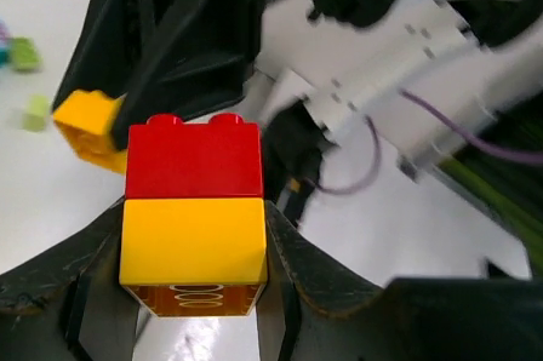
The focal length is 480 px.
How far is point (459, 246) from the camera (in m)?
0.861
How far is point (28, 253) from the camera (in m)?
0.480
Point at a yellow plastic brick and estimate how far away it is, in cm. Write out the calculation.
Location: (85, 118)
Endpoints: (89, 92), (89, 161)
Apparent span = 161 - 92 = 69 px
Actual span ≈ 3.3 cm
Distance = focal length · actual span / apparent span = 480 · 3.3 / 69 = 23.0 cm
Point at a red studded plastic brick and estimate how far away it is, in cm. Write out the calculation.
Location: (178, 160)
Endpoints: (127, 157), (259, 155)
Apparent span = √((259 - 127)² + (157 - 155)²) = 132 px
Actual span ≈ 3.1 cm
Distance = focal length · actual span / apparent span = 480 · 3.1 / 132 = 11.3 cm
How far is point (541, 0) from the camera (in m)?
0.450
